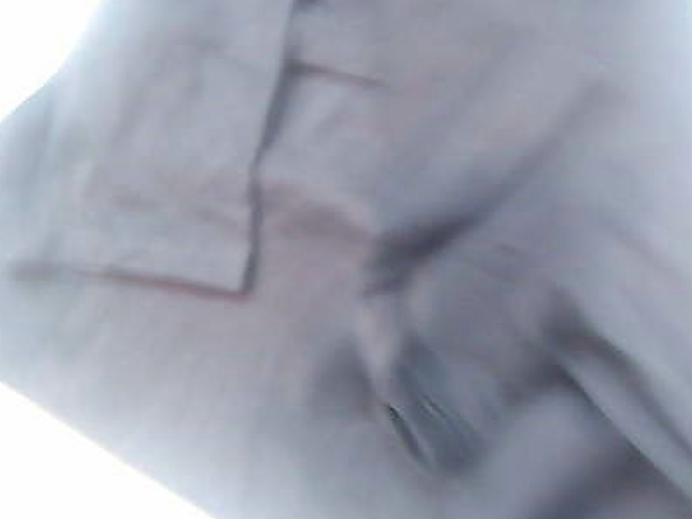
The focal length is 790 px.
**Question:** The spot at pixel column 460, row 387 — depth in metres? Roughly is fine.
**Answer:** 0.29

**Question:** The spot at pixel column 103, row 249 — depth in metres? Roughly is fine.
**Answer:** 0.41

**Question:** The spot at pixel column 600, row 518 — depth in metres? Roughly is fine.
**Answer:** 0.26

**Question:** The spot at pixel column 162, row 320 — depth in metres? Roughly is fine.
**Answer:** 0.38

